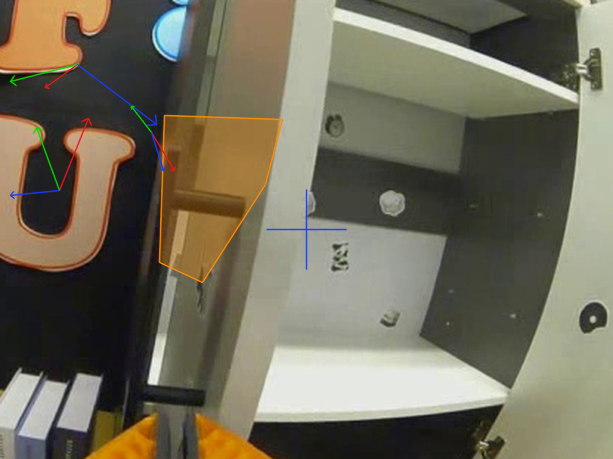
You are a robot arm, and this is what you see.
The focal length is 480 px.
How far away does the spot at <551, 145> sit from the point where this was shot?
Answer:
Around 529 millimetres
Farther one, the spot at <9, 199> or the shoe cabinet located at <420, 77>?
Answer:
The spot at <9, 199>
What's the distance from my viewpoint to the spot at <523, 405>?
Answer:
Around 506 millimetres
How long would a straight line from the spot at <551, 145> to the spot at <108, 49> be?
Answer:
Around 685 millimetres
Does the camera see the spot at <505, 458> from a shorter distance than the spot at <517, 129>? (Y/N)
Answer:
Y
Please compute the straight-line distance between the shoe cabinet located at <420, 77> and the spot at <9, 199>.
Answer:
Around 650 millimetres
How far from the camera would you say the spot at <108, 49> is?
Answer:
Around 673 millimetres
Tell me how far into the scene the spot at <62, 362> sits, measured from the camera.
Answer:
Around 751 millimetres
